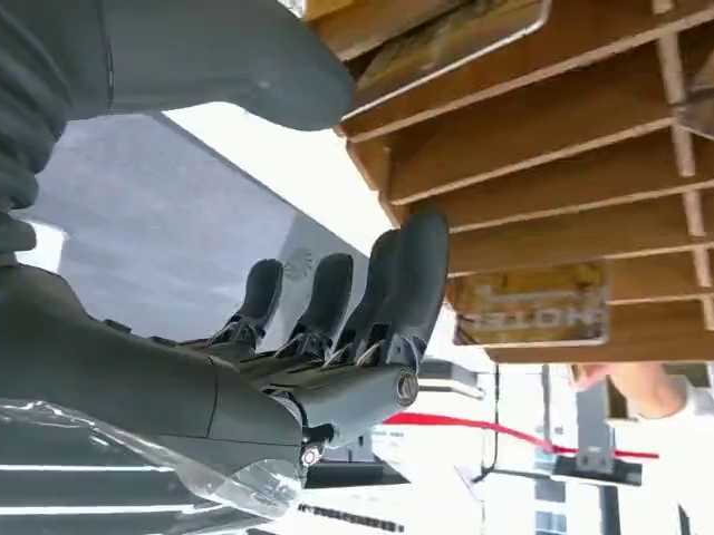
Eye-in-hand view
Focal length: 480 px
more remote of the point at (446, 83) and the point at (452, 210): The point at (452, 210)
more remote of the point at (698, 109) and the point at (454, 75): The point at (454, 75)
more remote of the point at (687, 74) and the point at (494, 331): The point at (494, 331)
